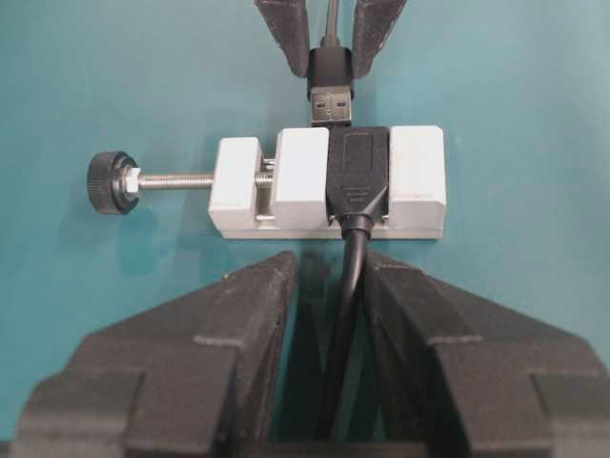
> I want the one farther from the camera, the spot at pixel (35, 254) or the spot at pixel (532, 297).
That would be the spot at pixel (35, 254).
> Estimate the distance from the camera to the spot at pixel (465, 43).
Its depth is about 219 millimetres.
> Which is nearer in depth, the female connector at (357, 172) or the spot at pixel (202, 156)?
Closer: the female connector at (357, 172)
